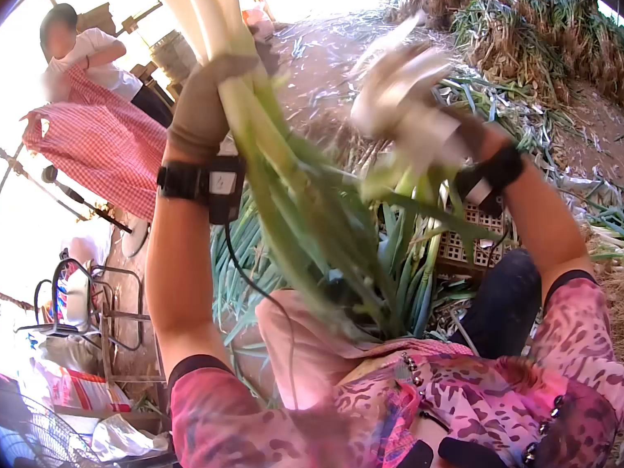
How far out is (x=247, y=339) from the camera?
1.081 meters

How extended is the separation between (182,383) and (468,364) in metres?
0.316

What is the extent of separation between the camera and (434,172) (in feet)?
1.018

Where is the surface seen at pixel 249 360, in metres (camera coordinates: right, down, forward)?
(-0.298, 0.589, 1.057)

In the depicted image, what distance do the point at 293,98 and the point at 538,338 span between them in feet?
7.081

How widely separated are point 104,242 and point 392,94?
2.902m

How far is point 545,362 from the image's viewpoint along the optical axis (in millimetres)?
135

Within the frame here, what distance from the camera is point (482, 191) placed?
0.234m

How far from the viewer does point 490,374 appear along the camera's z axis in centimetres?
20.0

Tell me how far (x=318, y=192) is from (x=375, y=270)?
0.738 ft

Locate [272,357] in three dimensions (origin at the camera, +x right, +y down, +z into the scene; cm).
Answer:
(-9.6, 29.0, 54.0)

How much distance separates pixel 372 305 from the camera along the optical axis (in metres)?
0.482

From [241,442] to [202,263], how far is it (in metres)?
0.178

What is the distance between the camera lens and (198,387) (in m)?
0.173

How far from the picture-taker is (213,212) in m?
0.240

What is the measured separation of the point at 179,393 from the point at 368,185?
12.10 inches

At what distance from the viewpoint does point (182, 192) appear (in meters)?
0.223

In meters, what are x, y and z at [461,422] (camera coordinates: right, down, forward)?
(0.128, 0.165, 0.143)
